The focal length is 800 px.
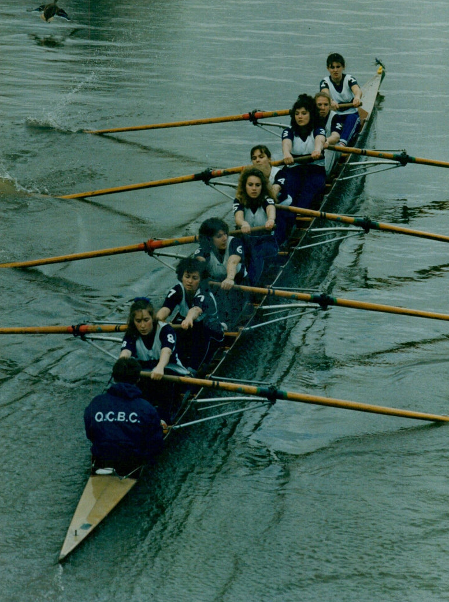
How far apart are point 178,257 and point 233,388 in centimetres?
260

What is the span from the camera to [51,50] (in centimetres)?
2496

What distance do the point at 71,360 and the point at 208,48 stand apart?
19721 mm

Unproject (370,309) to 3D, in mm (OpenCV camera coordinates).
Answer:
(1672, 100, 9222)

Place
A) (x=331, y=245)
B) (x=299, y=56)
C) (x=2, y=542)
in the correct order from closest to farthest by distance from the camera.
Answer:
1. (x=2, y=542)
2. (x=331, y=245)
3. (x=299, y=56)

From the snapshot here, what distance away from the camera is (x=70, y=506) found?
7.00m

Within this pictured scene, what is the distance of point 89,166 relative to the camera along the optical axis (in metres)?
15.6

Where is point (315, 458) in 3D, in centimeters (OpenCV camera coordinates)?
(90, 155, 794)

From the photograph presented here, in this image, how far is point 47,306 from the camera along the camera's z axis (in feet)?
34.3

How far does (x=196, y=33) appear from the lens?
28.8 m

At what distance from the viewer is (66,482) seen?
7.29 metres

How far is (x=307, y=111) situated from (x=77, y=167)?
562 cm

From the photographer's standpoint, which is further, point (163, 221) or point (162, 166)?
point (162, 166)

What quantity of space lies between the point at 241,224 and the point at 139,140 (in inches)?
333

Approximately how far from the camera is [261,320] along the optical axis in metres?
9.99

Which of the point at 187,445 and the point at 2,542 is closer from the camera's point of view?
the point at 2,542

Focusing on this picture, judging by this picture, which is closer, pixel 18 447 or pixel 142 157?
pixel 18 447

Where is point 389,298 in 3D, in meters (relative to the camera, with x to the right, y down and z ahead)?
(2.33, -0.03, 11.31)

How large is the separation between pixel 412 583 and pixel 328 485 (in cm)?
132

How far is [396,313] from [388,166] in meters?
8.18

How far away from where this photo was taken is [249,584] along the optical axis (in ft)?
21.0

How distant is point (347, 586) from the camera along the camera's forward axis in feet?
21.3

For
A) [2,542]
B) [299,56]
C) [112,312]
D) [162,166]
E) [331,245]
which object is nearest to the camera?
[2,542]
